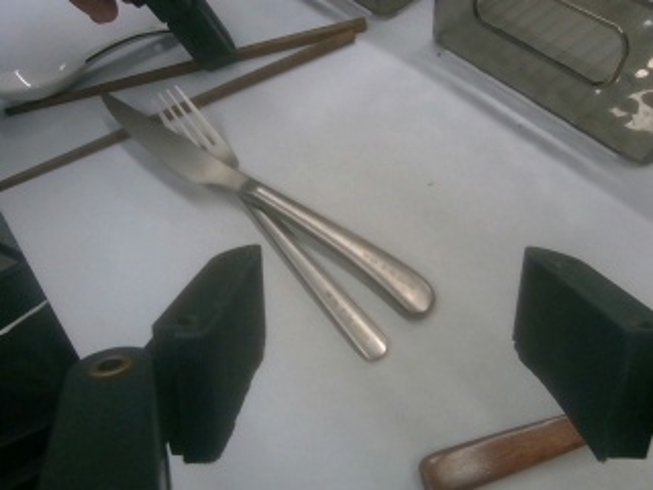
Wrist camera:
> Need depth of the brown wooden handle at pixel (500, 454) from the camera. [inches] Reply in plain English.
The range from the camera to the brown wooden handle at pixel (500, 454) is 6.4 inches.
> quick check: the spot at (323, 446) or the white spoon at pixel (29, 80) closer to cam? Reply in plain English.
Measured from the camera, the closer of the spot at (323, 446) and the white spoon at pixel (29, 80) is the spot at (323, 446).
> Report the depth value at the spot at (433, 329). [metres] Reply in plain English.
From the viewpoint of this photo, the spot at (433, 329) is 0.195 metres away.
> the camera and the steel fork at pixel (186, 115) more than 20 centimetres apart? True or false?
True.
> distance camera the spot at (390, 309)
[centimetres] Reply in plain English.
The depth of the spot at (390, 309) is 20.2 centimetres.
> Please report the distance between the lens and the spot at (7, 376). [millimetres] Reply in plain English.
Looking through the camera, the spot at (7, 376) is about 260 millimetres away.
